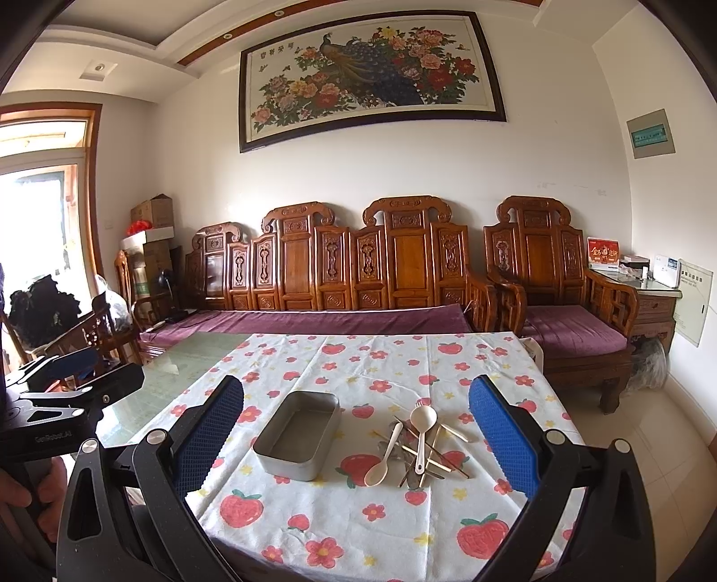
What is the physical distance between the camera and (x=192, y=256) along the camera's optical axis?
1.92 meters

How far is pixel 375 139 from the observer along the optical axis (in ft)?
4.84

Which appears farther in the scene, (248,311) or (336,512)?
(248,311)

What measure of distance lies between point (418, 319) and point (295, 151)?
1.32m

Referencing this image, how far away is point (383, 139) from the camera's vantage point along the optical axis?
4.805 feet

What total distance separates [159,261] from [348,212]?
1.54 meters

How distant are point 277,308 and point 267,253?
376 mm

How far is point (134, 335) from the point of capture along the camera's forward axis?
150.0cm

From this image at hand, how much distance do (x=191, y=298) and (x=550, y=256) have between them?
2558 mm

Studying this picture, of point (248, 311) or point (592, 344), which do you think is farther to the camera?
point (248, 311)

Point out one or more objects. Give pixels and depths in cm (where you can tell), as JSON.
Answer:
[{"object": "empty rectangular metal tin", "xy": [298, 434], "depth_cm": 52.3}, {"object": "glass-topped table", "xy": [179, 372]}, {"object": "carved wooden sofa", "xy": [332, 291], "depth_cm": 166.5}, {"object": "strawberry-print tablecloth", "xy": [359, 528], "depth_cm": 30.5}]

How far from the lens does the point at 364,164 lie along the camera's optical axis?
1539 mm

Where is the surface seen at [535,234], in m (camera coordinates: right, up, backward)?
(1.050, 0.398, -1.348)

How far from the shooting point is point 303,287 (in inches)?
67.28

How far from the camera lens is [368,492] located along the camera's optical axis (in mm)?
374

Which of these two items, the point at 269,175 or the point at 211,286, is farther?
the point at 211,286

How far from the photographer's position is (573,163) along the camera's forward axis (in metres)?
1.19

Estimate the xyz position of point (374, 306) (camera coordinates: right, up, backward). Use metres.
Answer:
(0.103, -0.027, -1.608)
